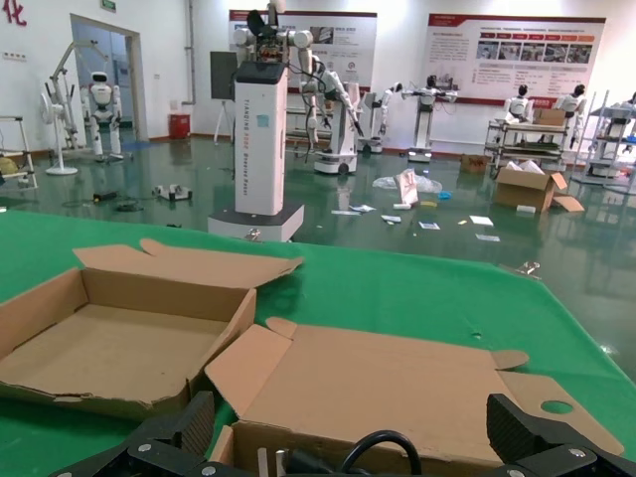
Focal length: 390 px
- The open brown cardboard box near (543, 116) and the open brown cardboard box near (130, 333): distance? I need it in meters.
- roughly 6.638 meters
